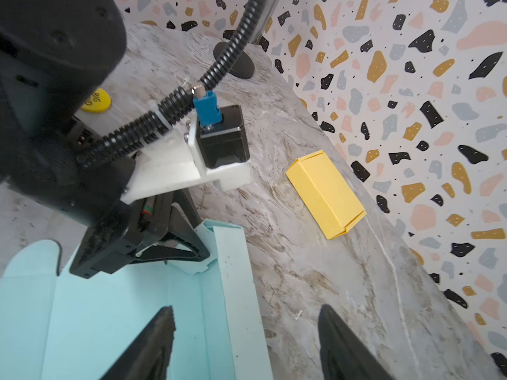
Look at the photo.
Question: In terms of the image's left and right, which way does the yellow chip go to reach the yellow box at (333, 204)?
Answer: Right.

Question: Does the yellow chip need to move down or up in the image so that it reaches the yellow box at (333, 204)?
Answer: Down.

Question: fingertips past the yellow chip after moving the gripper 5 inches forward? Answer yes or no.
Answer: No.

